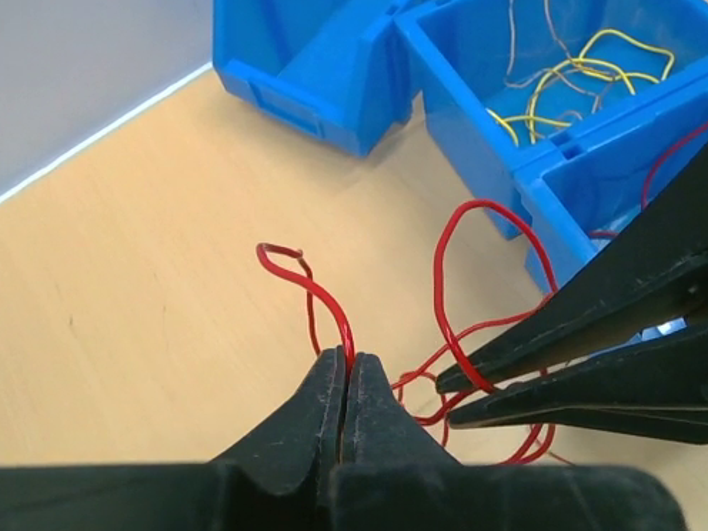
1. How far into the scene is the spot at pixel (688, 366), counting from the camera, in millimeters? Leave out the unit.
109
2. I'd like the distance from the camera to the spot at pixel (7, 162). (in millimeters) Leave out the unit.
517
3. What distance separates the spot at pixel (638, 17) from the camera, in millimeters? Leave out the unit.
470
4. What's the range from the camera to the spot at pixel (685, 281), in millimeters? Leave out the unit.
117
5. For the spot at pixel (631, 109) and the spot at pixel (538, 84), whose distance to the camera is larger?
spot at pixel (538, 84)
